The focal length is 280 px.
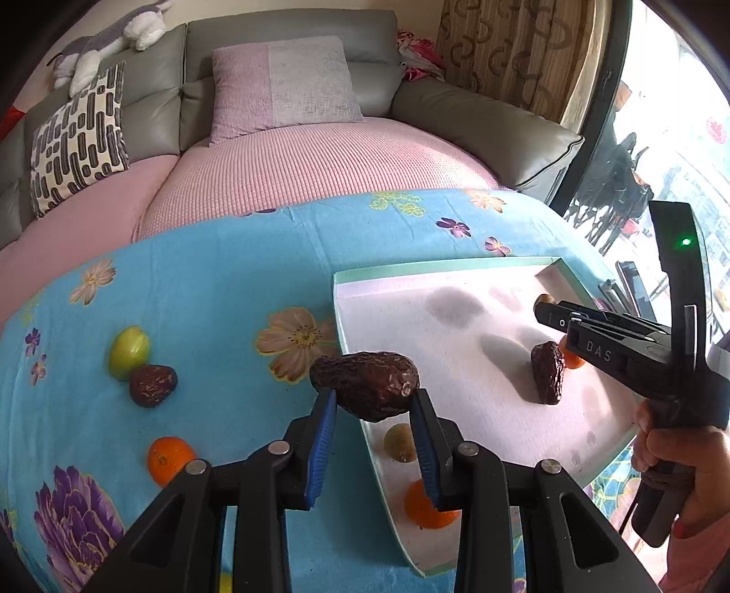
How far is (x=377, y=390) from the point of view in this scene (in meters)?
0.117

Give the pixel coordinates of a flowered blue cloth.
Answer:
(205,297)

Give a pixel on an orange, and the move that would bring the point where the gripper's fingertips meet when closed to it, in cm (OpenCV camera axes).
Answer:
[169,459], offset (-12.6, 5.2, -0.3)

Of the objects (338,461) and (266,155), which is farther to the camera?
(266,155)

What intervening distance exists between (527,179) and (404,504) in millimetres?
657

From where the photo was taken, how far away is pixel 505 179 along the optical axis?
519 mm

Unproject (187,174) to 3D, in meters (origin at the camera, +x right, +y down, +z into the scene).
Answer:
(-0.358, -0.291, 0.408)

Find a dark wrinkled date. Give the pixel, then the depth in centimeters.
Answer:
(365, 386), 11.8 centimeters

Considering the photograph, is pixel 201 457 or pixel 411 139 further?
pixel 411 139

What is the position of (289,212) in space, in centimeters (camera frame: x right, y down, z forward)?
(-10.4, -14.1, 32.9)

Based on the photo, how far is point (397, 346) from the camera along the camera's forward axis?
0.742ft

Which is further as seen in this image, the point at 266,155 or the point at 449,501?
the point at 266,155

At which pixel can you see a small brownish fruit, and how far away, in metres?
[399, 443], 0.159 metres

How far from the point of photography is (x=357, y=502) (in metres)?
0.154

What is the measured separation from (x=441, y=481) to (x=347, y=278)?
0.623 feet

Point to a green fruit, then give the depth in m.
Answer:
(129, 352), 0.168 m

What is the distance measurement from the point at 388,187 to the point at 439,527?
452 millimetres

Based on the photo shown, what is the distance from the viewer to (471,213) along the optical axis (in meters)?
0.378

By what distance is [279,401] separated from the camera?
0.191 meters

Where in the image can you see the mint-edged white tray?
(347,319)

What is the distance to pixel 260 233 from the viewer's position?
0.977ft

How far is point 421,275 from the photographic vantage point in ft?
0.843

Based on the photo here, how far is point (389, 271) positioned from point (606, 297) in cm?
34.9
